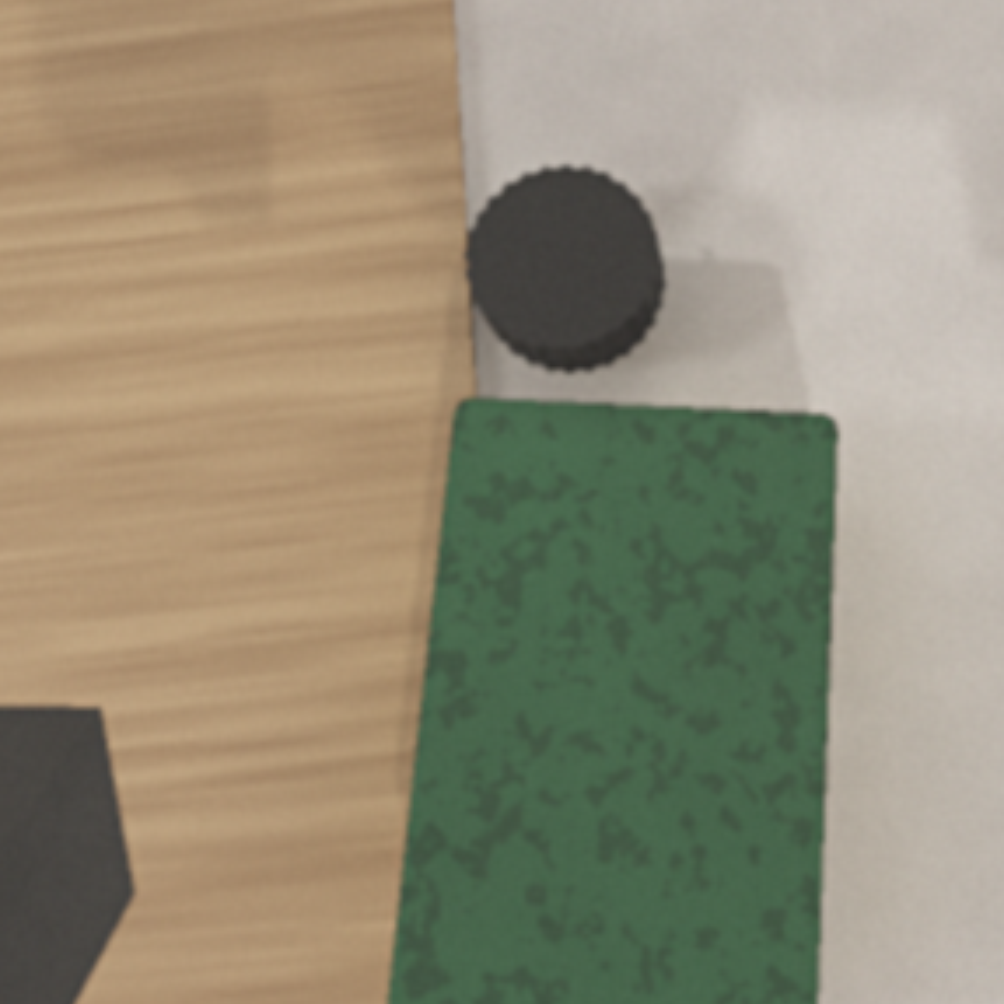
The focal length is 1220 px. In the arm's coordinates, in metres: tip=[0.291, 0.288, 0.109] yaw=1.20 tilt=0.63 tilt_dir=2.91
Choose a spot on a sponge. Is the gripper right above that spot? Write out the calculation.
Sponge: at (624, 736)
Going straight down, the gripper lands at: (761, 777)
Gap right in the picture ≈ -0.018 m
Gap up in the picture ≈ 0.006 m
Picture right, in the arm's axes = (cos(yaw), sin(yaw)) = (cos(1.20), sin(1.20)) = (0.362, 0.932)
Picture up, in the arm's axes = (-sin(yaw), cos(yaw)) = (-0.932, 0.362)
Move = gap right · picture right + gap up · picture up = -0.018 · (0.362, 0.932) + 0.006 · (-0.932, 0.362) = (-0.012, -0.015) m
Target = tip + move = (0.291, 0.288) + (-0.012, -0.015) = (0.279, 0.273) m
Length of the move = √((-0.012)² + (-0.015)²) = 0.019 m
Lined up (within 0.02 m)? 0.019 < 0.02, so yes
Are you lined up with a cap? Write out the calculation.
Cap: at (568, 267)
Going straight down, the gripper lands at: (761, 777)
Gap right in the picture ≈ -0.030 m
Gap up in the picture ≈ 0.080 m
Picture right, in the arm's axes = (cos(yaw), sin(yaw)) = (cos(1.20), sin(1.20)) = (0.362, 0.932)
Picture up, in the arm's axes = (-sin(yaw), cos(yaw)) = (-0.932, 0.362)
Move = gap right · picture right + gap up · picture up = -0.030 · (0.362, 0.932) + 0.080 · (-0.932, 0.362) = (-0.085, 0.001) m
Target = tip + move = (0.291, 0.288) + (-0.085, 0.001) = (0.206, 0.289) m
Length of the move = √((-0.085)² + 0.001²) = 0.085 m
Lined up (within 0.02 m)? 0.085 ≥ 0.02, so no
